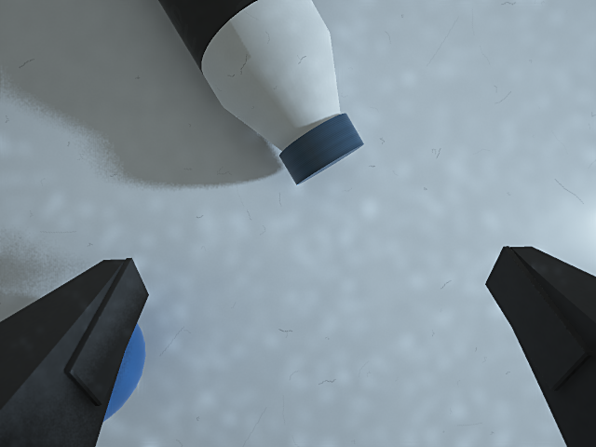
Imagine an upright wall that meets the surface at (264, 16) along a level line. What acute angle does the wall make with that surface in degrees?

88

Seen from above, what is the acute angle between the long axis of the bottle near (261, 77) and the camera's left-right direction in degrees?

59

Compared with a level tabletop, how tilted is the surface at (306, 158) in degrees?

40

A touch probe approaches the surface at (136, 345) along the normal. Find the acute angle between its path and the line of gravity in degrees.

83

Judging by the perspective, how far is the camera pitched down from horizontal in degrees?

81

